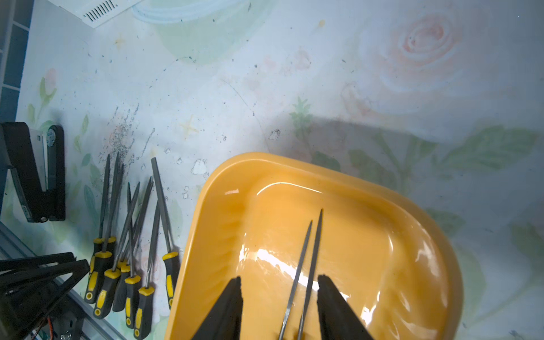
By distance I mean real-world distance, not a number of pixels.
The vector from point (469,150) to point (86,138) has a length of 48.3 centimeters.
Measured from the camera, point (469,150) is 14.3 centimeters away.
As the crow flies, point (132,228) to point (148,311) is 10.2 centimeters.
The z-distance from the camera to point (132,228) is 26.3 centimeters.
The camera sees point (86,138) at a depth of 31.0 centimeters.
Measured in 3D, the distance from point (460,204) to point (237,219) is 18.7 centimeters.
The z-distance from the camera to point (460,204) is 14.4 centimeters.
